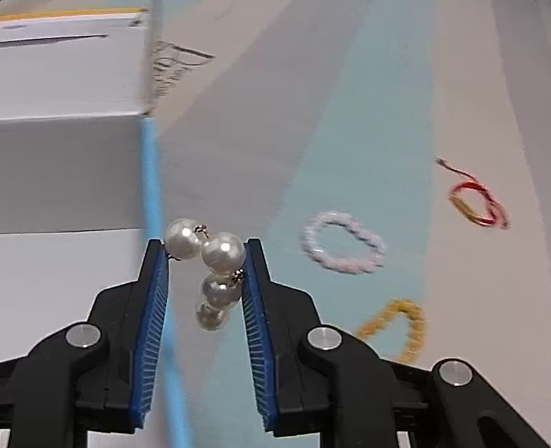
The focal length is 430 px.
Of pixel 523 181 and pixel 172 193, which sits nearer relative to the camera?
pixel 172 193

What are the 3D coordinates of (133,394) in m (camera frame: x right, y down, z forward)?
(-0.023, 0.030, 0.068)

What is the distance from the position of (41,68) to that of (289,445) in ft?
1.544

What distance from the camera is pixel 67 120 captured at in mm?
267

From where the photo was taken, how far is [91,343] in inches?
2.89

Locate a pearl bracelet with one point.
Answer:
(215, 277)

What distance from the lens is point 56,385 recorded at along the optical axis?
62 mm

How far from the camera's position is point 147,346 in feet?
0.265

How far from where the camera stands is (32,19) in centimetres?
41.4

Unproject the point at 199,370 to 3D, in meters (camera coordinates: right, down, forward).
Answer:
(-0.051, 0.105, 0.293)

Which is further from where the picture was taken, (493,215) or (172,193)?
(493,215)

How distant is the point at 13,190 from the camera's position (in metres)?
0.297

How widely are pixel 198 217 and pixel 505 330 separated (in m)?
0.297

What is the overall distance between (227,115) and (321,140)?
0.113 m

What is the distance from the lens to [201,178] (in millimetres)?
417

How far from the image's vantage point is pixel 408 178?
461 mm

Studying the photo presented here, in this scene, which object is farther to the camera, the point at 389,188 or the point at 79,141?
the point at 389,188

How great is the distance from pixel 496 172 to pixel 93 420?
53.7 centimetres
